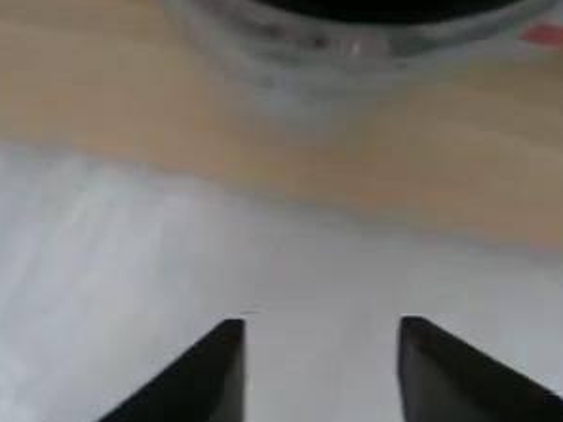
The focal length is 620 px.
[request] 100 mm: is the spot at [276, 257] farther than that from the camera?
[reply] Yep.
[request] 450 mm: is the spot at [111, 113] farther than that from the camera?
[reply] Nope.
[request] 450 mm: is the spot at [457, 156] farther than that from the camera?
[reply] Nope.
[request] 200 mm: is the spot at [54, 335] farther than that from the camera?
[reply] Yep.
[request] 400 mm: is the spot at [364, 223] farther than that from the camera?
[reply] Nope.
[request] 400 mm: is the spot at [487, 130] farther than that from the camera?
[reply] Nope.
